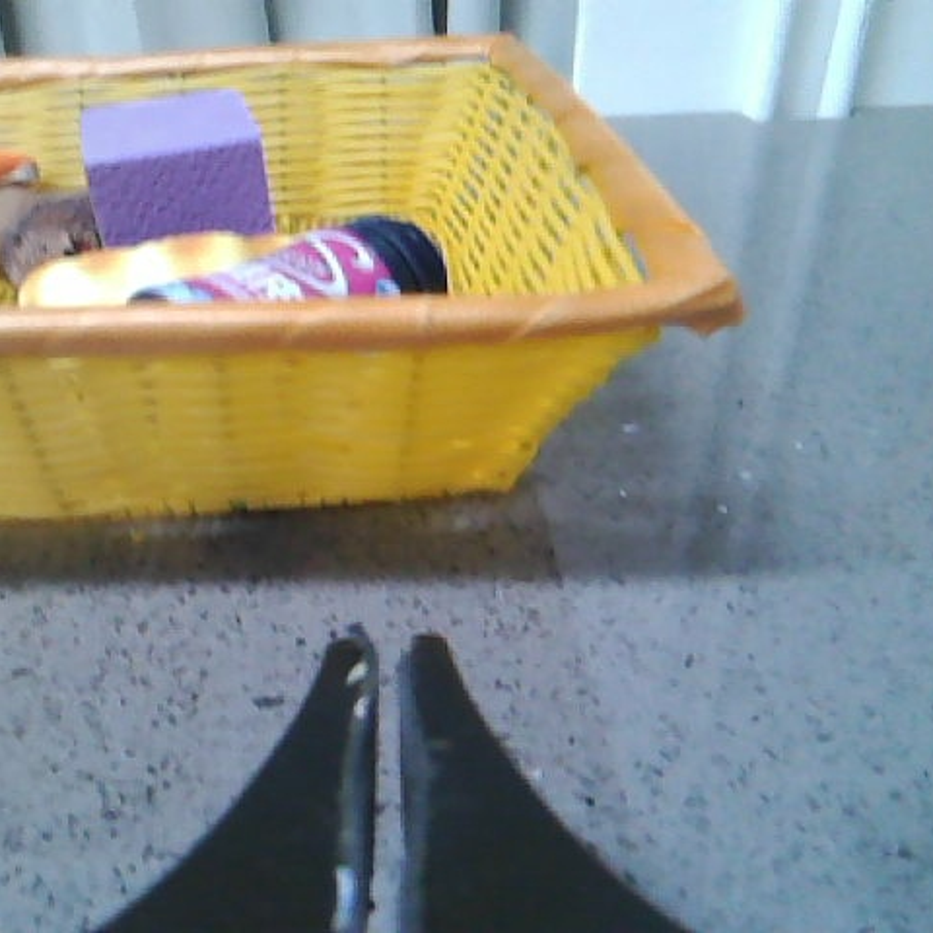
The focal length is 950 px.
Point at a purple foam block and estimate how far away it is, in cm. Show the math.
Position in the image: (172, 164)
Edge pixels: (89, 182), (263, 157)
Apparent size = √((263 - 89)² + (182 - 157)²) = 176 px
Real size ≈ 5.7 cm
Distance from the camera = focal length × real size / apparent size = 950 × 5.7 / 176 = 30.8 cm
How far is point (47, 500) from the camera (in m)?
0.23
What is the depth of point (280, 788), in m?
0.08
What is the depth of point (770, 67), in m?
0.57
